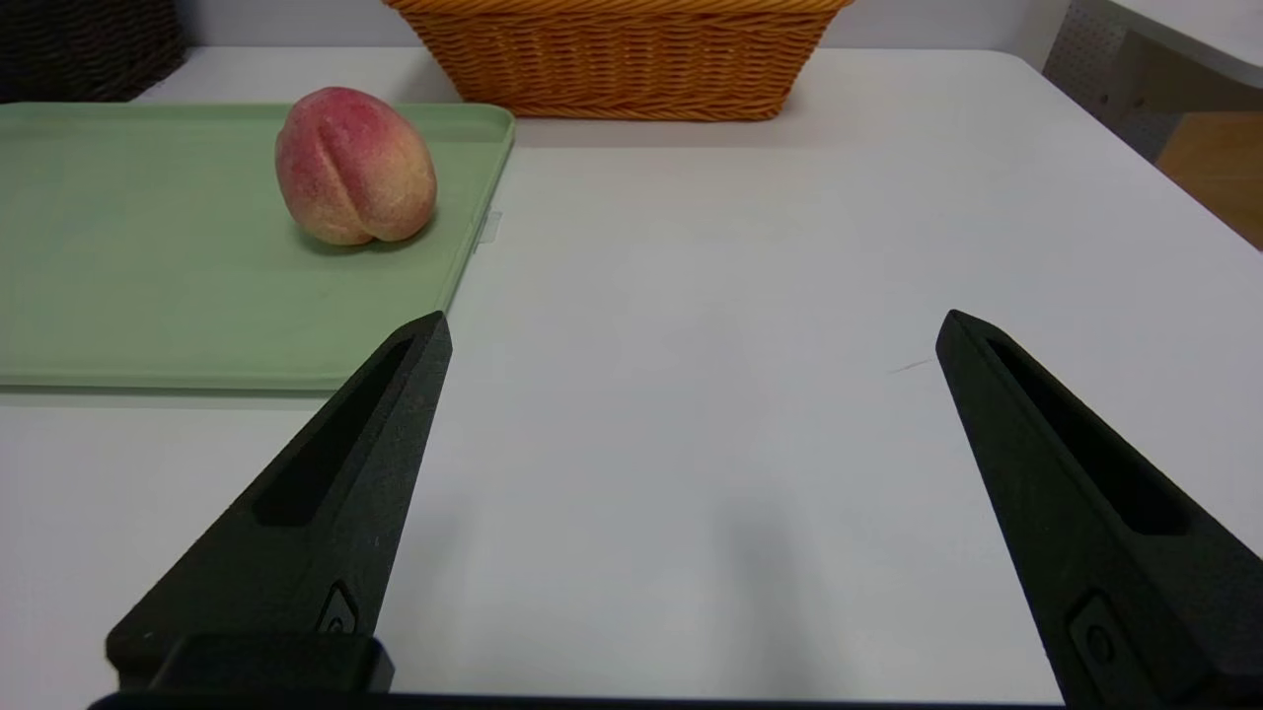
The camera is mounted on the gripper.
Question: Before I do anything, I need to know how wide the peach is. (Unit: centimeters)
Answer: 7.0

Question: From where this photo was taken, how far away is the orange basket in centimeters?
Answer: 41.0

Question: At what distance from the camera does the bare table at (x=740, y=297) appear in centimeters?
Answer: 30.2

